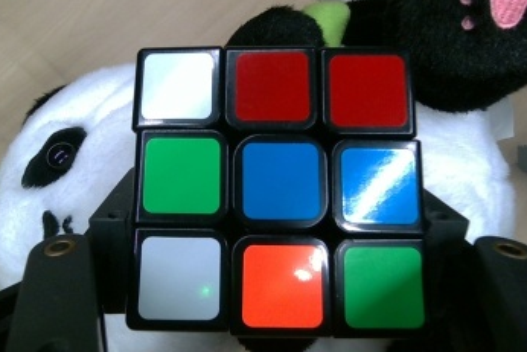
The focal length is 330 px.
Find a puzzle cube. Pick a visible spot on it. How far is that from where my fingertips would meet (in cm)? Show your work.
Where the fingertips would meet: pixel (261, 191), depth: about 11.4 cm
Puzzle cube: pixel (276, 189), depth: about 6.8 cm
Ahead = object depth - fingertip depth = 6.8 - 11.4 = -4.6 cm
Right of the fingertips: about -0.1 cm
Down from the fingertips: about -0.3 cm
Straight-line distance = sqrt(ahead^2 + right^2 + down^2) = sqrt((-4.6)^2 + (-0.1)^2 + (-0.3)^2) = 4.6 cm
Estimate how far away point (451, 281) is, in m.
0.068
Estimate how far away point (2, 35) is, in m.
0.225
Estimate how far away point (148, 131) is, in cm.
7.3
